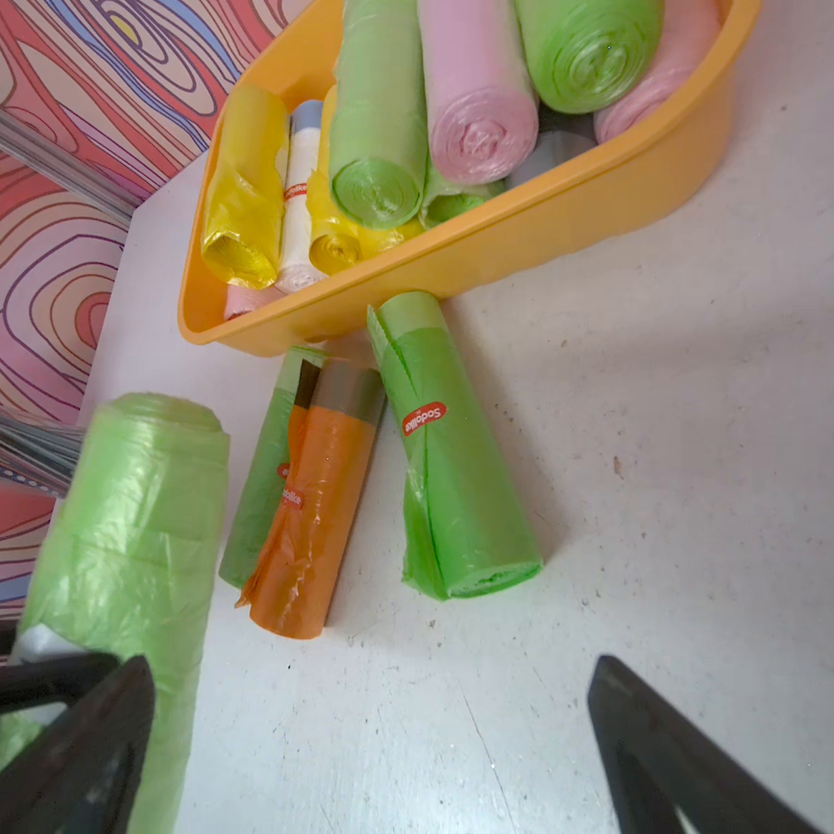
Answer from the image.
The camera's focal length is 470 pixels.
how much to nudge the hand left or right for the red label at 431,412
a: left by 2.8cm
b: right by 2.8cm
b

Next target the shallow orange-yellow plastic storage box at 631,181: what gripper-frame move gets the fingertips there?
a: left by 9.9cm, up by 8.3cm and forward by 13.6cm
b: right by 9.9cm, down by 8.3cm and forward by 13.6cm
c: left by 9.9cm, down by 8.3cm and forward by 13.6cm
d: right by 9.9cm, up by 8.3cm and forward by 13.6cm
d

Which way is the pale green roll at 121,580 from the gripper, left or right?
a: right
b: left
b

What's the remaining forward stroke to the pale green roll at 121,580?
a: 9.8cm
b: 5.0cm
c: 19.2cm
b

What's the along-axis gap between the gripper tips and the red label at 431,412?
a: 21.1cm
b: 32.0cm
c: 13.9cm
c

